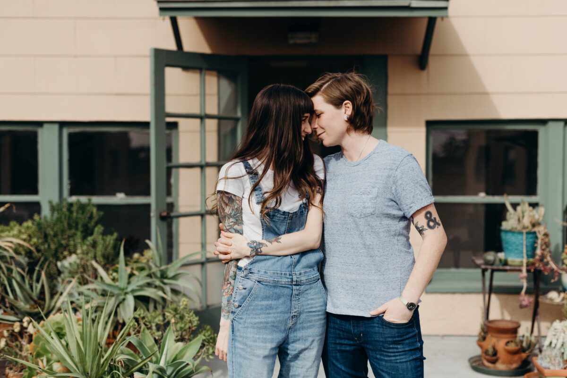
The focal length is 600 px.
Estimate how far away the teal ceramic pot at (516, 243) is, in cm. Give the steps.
Edge pixels: (501, 239), (536, 239)
Real span ≈ 25.6 cm
Span in the image = 536 − 501 = 35 px
Depth = focal length × real span ÷ span in the image = 600 × 25.6 ÷ 35 = 438.9 cm
